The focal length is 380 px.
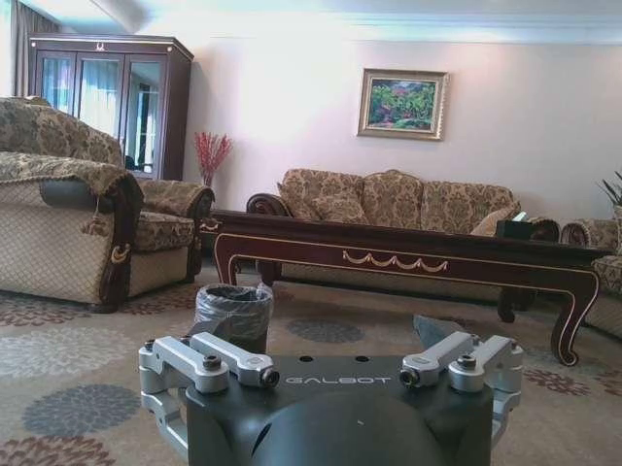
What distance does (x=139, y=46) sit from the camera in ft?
11.70

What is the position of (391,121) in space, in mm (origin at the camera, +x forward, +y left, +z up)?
(3676, -821, 1103)

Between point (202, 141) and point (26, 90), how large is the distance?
175.6cm

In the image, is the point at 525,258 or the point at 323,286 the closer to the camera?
the point at 525,258

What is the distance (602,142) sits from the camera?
11.088ft

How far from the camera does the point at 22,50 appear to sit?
3.75 meters

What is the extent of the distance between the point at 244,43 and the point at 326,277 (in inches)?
102.87

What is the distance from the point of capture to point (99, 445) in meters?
0.80

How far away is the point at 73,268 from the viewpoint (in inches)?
66.12

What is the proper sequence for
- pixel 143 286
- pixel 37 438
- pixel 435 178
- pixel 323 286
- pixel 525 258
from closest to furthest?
pixel 37 438 → pixel 525 258 → pixel 143 286 → pixel 323 286 → pixel 435 178

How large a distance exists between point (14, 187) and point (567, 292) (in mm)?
2340

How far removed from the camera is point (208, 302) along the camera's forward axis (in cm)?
112.9

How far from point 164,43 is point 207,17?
68.9 centimetres

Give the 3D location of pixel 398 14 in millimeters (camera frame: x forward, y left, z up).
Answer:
(3573, -877, 2100)

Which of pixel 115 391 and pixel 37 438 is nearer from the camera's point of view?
pixel 37 438

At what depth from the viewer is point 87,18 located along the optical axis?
3909 mm

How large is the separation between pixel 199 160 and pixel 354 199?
5.273ft

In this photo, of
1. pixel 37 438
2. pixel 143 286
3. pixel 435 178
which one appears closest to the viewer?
pixel 37 438

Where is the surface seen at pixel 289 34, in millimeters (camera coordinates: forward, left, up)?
(3796, 171, 2021)

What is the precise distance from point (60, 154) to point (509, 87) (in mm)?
3653

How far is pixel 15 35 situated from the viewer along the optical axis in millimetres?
3698

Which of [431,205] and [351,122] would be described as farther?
[351,122]

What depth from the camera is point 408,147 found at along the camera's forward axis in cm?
366.7
